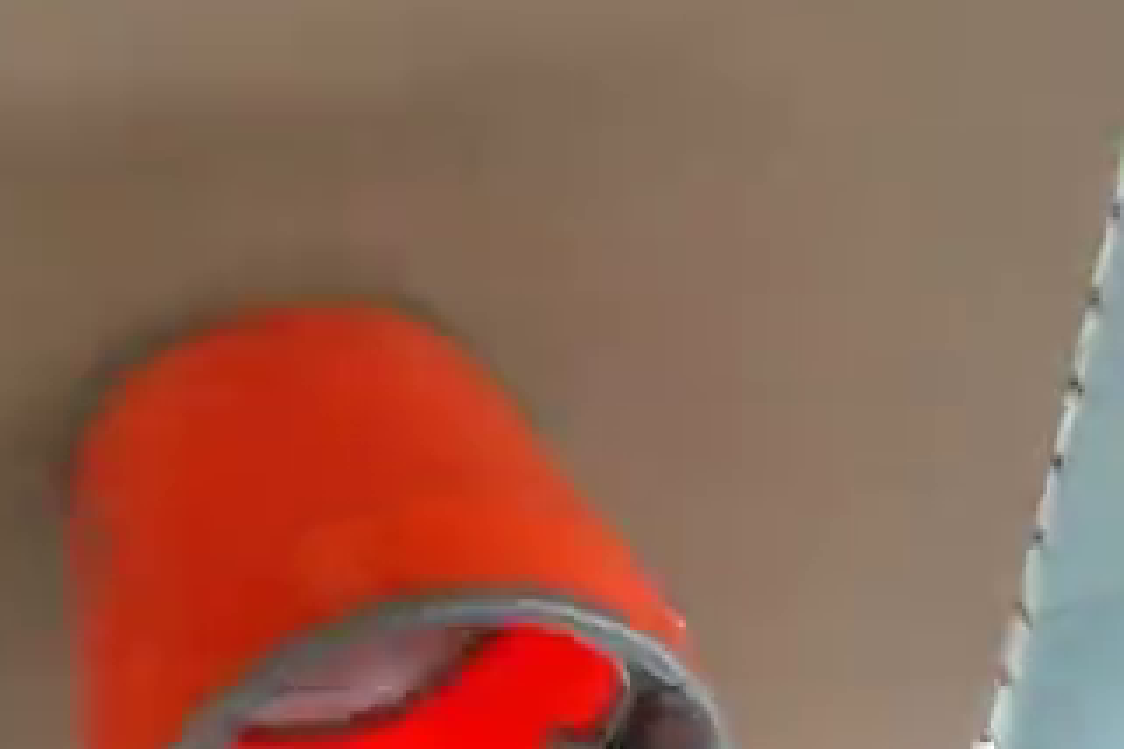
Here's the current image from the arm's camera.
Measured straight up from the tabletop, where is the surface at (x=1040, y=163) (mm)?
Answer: 0 millimeters.
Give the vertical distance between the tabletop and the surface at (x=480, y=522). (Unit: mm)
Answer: 174 millimeters.
